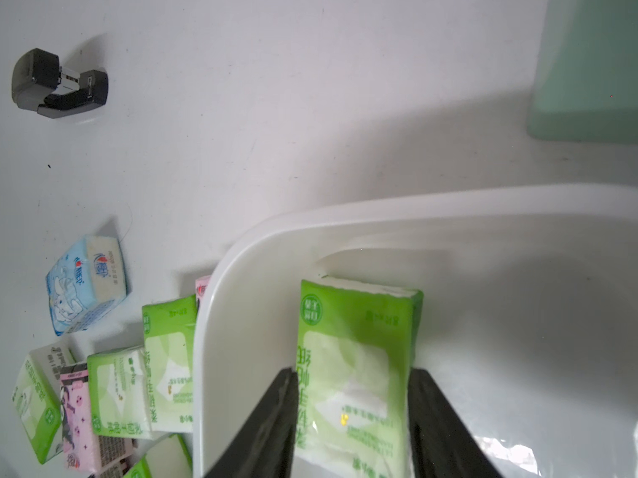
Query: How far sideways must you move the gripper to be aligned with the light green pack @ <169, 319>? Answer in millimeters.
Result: 105 mm left
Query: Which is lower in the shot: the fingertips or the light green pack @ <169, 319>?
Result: The fingertips
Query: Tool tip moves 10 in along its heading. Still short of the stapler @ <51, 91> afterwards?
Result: No
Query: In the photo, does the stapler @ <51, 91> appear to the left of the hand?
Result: Yes
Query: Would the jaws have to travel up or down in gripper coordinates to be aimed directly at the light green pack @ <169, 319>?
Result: Down
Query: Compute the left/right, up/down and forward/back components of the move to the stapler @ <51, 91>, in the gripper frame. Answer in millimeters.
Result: 244 mm left, then 75 mm up, then 189 mm forward
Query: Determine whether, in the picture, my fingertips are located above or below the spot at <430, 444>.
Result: Above
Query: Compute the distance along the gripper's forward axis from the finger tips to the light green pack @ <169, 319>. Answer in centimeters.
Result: 6.3 cm
